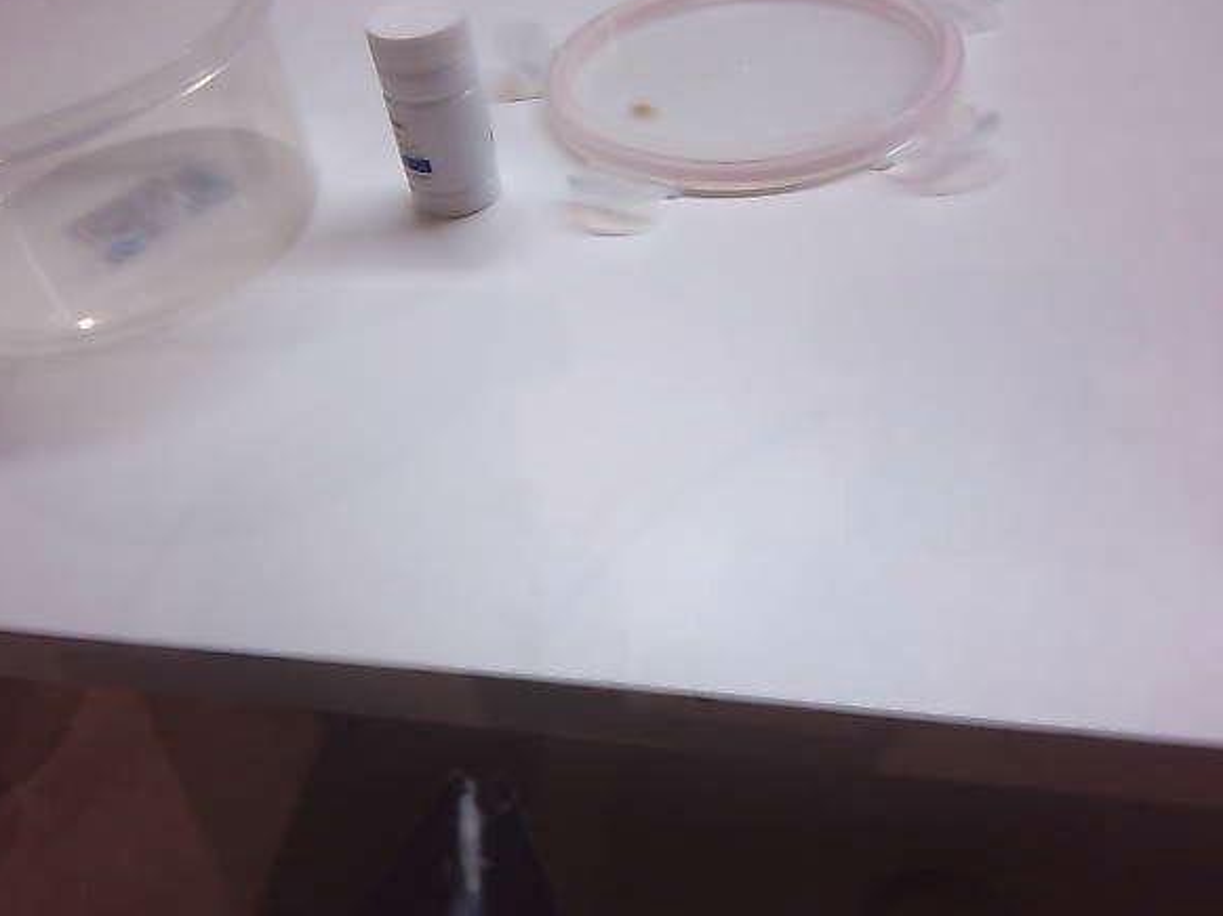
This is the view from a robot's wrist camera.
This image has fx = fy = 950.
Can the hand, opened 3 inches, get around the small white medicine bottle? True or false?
true
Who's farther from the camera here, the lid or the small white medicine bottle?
lid
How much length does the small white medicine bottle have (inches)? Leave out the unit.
2.6
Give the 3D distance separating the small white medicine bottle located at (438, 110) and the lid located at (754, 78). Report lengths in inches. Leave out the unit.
5.2
